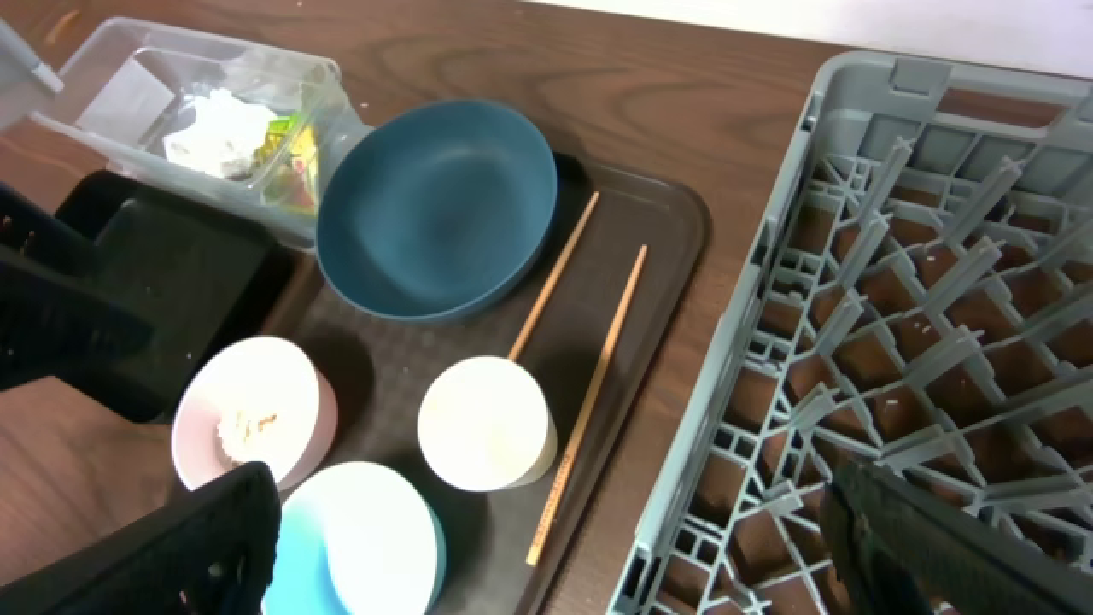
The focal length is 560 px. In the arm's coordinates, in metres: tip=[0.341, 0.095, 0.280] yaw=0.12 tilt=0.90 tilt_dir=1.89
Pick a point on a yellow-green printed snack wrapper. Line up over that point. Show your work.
Yellow-green printed snack wrapper: pixel (294, 146)
Where the gripper would land: (633, 547)
Offset right in the picture ≈ -0.243 m
Offset up in the picture ≈ 0.283 m
Picture right, in the arm's axes = (cos(yaw), sin(yaw)) = (cos(0.12), sin(0.12)) = (0.993, 0.120)
Picture up, in the arm's axes = (-sin(yaw), cos(yaw)) = (-0.120, 0.993)
Move = offset right * picture right + offset up * picture up = -0.243 * (0.993, 0.120) + 0.283 * (-0.120, 0.993) = (-0.275, 0.252) m
Target = tip + move = (0.341, 0.095) + (-0.275, 0.252) = (0.066, 0.347) m
Distance to move = sqrt((-0.275)^2 + 0.252^2) = 0.373 m
Already lined up (within 0.02 m)? 0.373 >= 0.02, so no
